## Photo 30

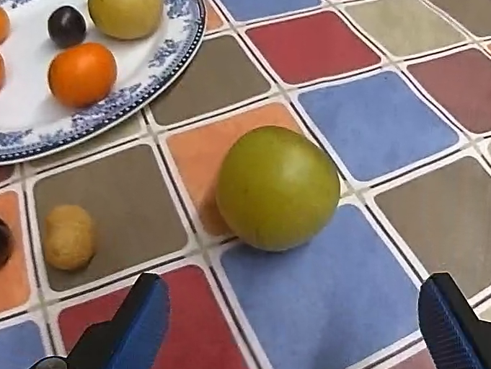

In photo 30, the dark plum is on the left.
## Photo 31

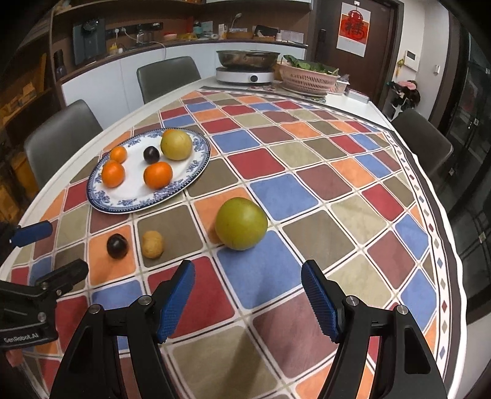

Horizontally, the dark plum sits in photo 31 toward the left.
